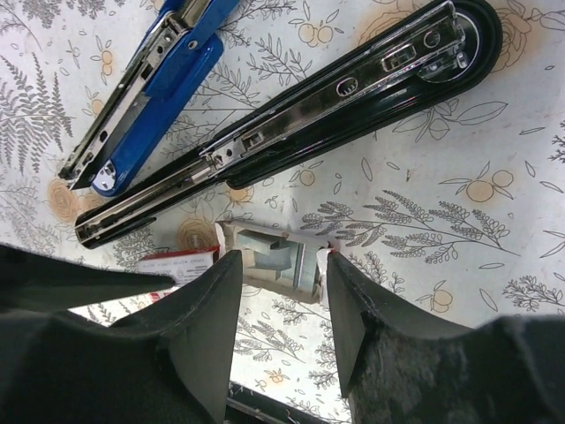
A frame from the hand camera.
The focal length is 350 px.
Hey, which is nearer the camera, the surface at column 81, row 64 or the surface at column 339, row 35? the surface at column 339, row 35
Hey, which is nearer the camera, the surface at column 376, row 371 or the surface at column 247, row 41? the surface at column 376, row 371
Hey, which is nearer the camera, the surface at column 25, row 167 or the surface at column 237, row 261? the surface at column 237, row 261
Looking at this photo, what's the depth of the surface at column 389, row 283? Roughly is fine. ~20 centimetres
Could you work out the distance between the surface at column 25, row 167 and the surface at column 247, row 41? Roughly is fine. ~25 centimetres
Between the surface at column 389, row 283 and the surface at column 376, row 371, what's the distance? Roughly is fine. ~14 centimetres
